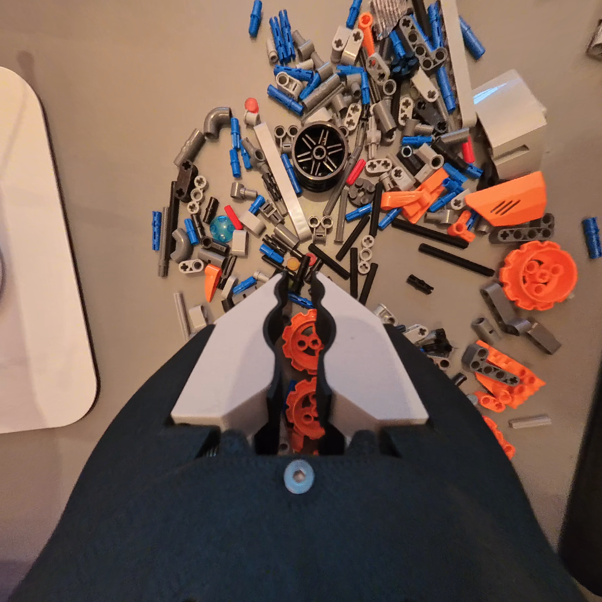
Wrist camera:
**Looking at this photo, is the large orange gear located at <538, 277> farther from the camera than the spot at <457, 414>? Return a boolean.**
true

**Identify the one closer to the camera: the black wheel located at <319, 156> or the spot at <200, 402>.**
the spot at <200, 402>

